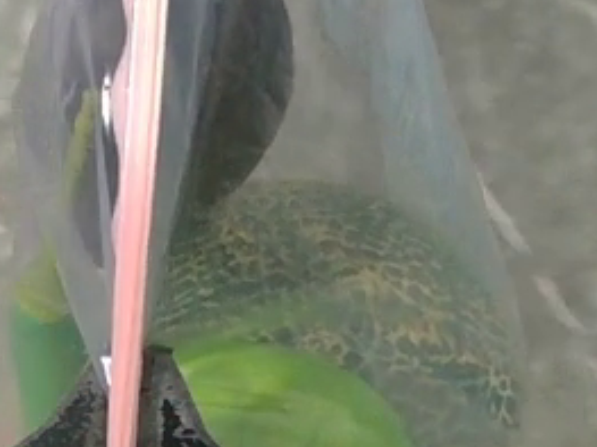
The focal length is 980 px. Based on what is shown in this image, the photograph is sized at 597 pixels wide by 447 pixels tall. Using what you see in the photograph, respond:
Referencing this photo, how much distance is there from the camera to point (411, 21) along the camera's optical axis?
0.500 metres

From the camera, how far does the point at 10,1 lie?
56.2 centimetres

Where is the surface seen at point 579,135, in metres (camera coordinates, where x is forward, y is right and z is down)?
(0.471, 0.128, -0.041)

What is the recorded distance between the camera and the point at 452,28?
500 mm

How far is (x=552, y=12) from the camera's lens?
0.492 meters

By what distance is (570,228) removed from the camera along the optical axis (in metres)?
0.459

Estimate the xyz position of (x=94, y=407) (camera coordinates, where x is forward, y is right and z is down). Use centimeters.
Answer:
(11.2, -2.4, 2.1)

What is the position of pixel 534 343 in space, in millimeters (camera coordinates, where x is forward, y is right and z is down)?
(447, 103, 53)

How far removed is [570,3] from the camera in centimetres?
49.1

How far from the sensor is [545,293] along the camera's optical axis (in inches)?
17.82

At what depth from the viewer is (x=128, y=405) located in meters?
0.112

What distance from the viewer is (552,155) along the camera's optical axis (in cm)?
47.1
